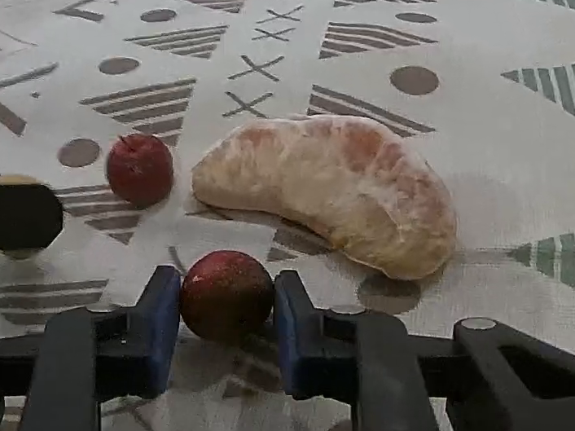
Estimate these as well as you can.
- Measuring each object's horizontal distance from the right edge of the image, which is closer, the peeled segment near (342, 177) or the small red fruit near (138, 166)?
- The peeled segment
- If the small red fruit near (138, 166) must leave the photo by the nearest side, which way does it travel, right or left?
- Left
